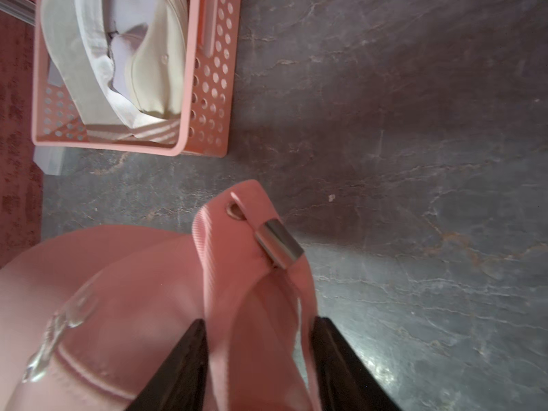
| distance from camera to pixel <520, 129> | 6.8in |
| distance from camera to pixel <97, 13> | 10.5in |
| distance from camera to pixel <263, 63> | 10.0in |
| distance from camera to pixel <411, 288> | 8.0in |
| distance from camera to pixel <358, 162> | 8.6in |
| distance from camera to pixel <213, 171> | 11.4in |
